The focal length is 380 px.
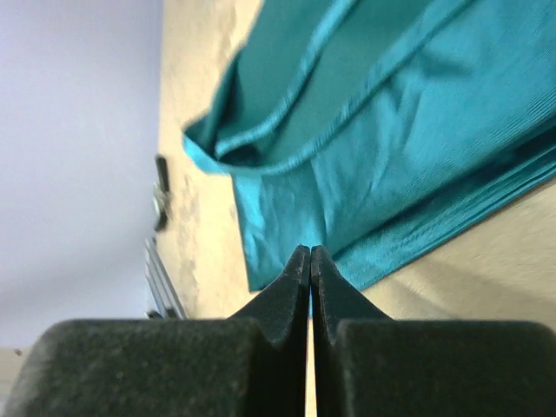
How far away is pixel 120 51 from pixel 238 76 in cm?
40.4

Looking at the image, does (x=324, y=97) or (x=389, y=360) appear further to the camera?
(x=324, y=97)

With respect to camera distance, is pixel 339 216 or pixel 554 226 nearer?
pixel 554 226

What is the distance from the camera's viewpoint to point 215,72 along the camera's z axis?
34.9 centimetres

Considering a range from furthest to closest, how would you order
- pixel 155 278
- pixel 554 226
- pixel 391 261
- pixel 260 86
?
1. pixel 155 278
2. pixel 260 86
3. pixel 391 261
4. pixel 554 226

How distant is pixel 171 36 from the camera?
19.82 inches

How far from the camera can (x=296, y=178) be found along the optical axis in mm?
219

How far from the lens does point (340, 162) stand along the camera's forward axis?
0.18 m

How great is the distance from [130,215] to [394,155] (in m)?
0.60

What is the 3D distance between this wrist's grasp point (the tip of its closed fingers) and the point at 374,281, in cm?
3.5

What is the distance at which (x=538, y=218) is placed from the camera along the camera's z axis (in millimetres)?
99

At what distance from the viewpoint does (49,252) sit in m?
0.63

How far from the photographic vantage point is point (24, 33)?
53.4cm

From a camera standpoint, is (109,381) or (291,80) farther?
(291,80)

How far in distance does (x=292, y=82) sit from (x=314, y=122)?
0.03 m

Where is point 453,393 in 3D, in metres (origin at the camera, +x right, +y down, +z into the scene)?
(0.014, 0.015, 0.029)

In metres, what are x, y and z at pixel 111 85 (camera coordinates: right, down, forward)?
(-0.247, -0.184, 0.590)

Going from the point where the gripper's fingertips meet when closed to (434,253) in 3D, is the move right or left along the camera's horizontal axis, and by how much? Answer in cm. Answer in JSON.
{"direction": "right", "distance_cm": 4.4}

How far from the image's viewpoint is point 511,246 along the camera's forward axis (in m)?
0.11

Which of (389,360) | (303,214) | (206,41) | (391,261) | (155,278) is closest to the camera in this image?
(389,360)

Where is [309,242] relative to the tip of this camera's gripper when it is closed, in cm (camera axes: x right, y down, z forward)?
(0.5, 0.1, 5.7)

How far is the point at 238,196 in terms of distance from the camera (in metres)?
0.29

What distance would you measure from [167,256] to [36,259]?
223mm

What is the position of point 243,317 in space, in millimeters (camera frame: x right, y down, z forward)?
(-7, 23, 80)

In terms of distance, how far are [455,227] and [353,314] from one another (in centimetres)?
6.2

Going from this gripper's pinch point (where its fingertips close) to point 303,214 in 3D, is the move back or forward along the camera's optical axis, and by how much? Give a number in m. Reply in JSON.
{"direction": "forward", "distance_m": 0.065}

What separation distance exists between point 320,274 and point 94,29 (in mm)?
594
